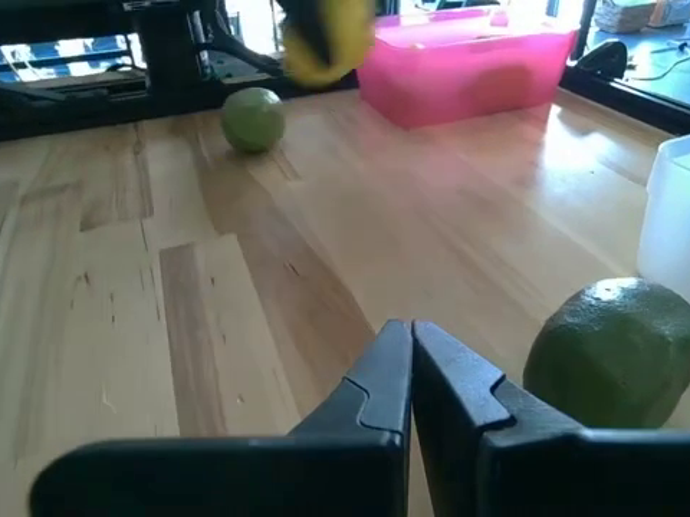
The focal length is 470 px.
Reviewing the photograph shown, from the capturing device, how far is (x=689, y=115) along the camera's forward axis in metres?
0.358

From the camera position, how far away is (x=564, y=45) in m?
0.408

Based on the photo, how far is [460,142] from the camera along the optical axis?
37.9cm

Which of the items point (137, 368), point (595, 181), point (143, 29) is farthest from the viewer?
point (143, 29)

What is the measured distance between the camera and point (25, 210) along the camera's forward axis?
12.65 inches

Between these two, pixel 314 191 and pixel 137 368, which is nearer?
pixel 137 368

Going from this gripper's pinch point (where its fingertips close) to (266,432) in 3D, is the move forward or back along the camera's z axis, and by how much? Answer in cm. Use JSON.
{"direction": "forward", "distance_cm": 7.0}

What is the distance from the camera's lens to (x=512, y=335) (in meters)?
0.211

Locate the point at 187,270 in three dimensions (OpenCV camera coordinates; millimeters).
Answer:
(-85, 7, 261)

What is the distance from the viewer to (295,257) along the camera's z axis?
265mm

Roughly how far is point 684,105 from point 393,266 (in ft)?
1.018

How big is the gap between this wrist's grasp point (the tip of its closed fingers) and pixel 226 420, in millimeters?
107

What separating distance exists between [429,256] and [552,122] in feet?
0.765

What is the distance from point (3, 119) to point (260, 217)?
0.275 meters

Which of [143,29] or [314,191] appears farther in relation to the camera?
[143,29]

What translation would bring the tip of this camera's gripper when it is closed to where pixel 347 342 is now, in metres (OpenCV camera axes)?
(-0.016, 0.019, 0.104)

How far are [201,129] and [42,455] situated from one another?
31.0cm

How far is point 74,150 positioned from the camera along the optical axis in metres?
0.400

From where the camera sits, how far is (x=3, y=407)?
0.194m

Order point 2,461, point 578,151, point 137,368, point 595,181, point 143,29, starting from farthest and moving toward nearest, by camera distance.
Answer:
point 143,29
point 578,151
point 595,181
point 137,368
point 2,461

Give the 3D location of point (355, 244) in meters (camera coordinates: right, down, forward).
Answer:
(0.007, -0.008, 0.272)

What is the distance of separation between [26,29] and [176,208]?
546 mm

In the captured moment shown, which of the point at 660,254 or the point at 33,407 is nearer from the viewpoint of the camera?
the point at 33,407

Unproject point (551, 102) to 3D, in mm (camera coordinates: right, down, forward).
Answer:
(201, -152, 445)

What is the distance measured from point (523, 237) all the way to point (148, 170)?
0.275 meters

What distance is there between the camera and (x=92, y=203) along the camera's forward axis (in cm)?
32.5

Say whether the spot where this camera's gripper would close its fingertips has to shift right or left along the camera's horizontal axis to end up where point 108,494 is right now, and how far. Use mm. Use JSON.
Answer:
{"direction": "left", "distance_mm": 35}
